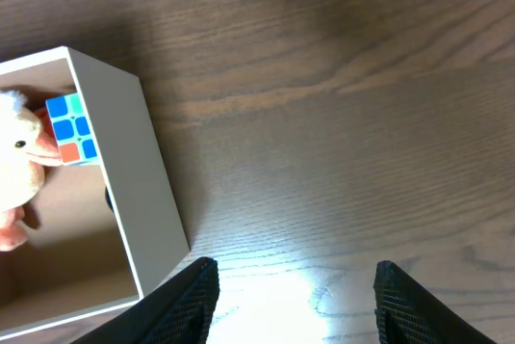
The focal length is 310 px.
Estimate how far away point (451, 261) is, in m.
0.32
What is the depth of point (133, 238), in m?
0.22
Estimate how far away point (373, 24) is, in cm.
30.5
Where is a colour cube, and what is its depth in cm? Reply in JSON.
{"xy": [67, 116], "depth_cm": 25.4}
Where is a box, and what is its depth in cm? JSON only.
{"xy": [101, 253], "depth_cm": 31.9}
